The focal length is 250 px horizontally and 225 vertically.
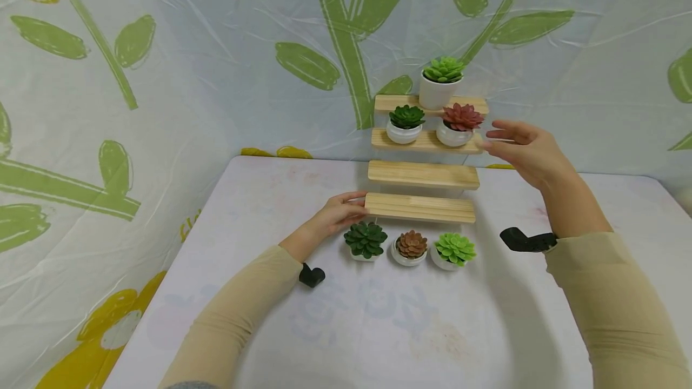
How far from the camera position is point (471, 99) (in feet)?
1.534

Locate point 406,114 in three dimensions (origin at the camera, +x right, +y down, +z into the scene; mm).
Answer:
(117, -146, 426)

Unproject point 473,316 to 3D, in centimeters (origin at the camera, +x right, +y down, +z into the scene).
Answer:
(21.5, 21.3, 40.0)

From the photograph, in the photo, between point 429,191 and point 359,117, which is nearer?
point 429,191

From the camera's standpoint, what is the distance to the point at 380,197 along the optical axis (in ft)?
1.623

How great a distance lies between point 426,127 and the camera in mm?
502

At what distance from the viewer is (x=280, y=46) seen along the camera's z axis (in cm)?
41.8

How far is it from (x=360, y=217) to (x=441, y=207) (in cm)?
15.2

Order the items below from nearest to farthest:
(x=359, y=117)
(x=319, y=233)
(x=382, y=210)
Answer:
(x=319, y=233)
(x=382, y=210)
(x=359, y=117)

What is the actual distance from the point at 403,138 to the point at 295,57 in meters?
0.242

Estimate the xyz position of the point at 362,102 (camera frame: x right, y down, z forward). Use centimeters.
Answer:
(5.1, -20.3, 51.3)

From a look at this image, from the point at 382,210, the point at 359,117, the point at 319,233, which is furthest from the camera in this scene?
the point at 359,117

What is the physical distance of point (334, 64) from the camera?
1.461 ft

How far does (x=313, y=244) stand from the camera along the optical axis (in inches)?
16.03

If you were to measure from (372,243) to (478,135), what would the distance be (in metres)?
0.292

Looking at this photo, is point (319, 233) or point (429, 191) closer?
point (319, 233)

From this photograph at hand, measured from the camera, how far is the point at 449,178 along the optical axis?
0.461m

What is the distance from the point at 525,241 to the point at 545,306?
16.8 centimetres

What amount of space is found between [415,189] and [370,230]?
0.438 feet

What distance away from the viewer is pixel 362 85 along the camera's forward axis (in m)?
0.481

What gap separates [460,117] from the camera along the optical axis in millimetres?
412

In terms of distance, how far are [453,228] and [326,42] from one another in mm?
441
